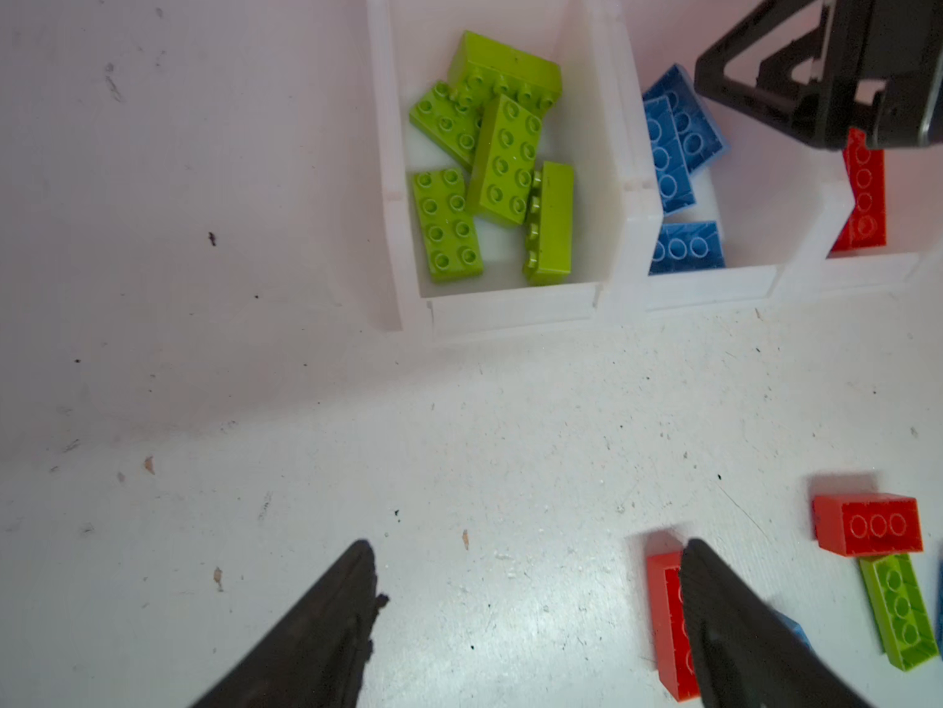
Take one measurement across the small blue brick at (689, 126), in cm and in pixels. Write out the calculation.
Actual size ≈ 6.4 cm
Opposite edges: (660, 78), (711, 160)
Size in the image = √((711 - 660)² + (160 - 78)²) = 97 px
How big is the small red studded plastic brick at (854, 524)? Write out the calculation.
Actual size ≈ 6.9 cm
Opposite edges: (815, 526), (919, 523)
Size in the image = √((919 - 815)² + (526 - 523)²) = 104 px
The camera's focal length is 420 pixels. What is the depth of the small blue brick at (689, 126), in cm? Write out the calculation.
Distance from the camera = focal length × actual size / size in the image = 420 × 6.4 / 97 = 27.7 cm
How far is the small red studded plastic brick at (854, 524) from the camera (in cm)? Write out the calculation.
Distance from the camera = focal length × actual size / size in the image = 420 × 6.9 / 104 = 27.9 cm
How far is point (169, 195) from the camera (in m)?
0.232
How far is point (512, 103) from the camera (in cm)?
24.5
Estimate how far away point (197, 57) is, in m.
0.249
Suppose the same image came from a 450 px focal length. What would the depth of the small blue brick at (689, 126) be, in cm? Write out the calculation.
Distance from the camera = focal length × actual size / size in the image = 450 × 6.4 / 97 = 29.7 cm
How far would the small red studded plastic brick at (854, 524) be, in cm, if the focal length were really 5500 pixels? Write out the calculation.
Distance from the camera = focal length × actual size / size in the image = 5500 × 6.9 / 104 = 364.9 cm
